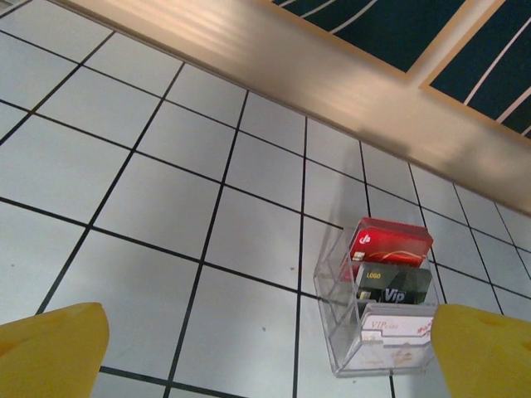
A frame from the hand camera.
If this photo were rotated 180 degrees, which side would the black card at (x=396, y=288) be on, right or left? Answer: left
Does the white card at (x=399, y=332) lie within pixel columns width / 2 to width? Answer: yes
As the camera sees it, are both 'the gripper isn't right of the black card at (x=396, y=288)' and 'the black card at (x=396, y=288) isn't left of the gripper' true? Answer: yes
